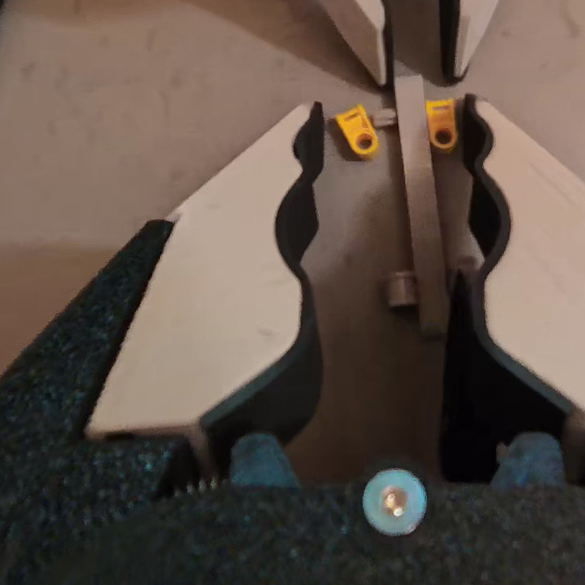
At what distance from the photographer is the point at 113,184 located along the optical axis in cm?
16.4

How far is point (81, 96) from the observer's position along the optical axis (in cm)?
16.5

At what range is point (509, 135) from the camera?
0.337ft

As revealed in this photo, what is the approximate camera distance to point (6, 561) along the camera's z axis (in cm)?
6.5

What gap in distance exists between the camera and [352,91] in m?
0.15

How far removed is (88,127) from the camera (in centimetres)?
16.5

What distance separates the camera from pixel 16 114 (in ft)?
0.56
